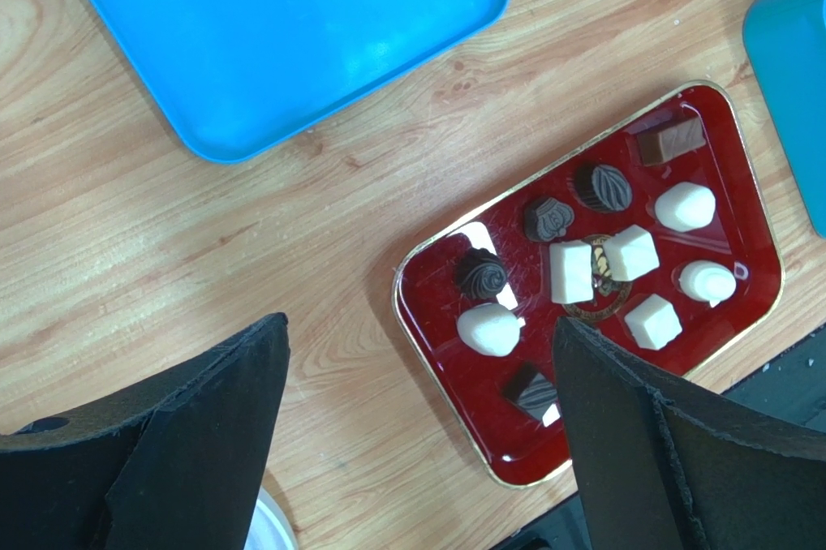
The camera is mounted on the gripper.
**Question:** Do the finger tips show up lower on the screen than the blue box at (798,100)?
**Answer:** Yes

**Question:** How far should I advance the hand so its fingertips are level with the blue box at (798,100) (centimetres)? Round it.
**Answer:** 21 cm

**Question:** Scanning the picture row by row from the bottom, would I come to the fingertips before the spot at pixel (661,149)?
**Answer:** Yes

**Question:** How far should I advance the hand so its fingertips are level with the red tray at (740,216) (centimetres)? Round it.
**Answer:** 17 cm

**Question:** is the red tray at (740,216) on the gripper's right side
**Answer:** Yes

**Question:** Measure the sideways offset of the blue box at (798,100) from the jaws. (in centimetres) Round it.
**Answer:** Right by 24 cm

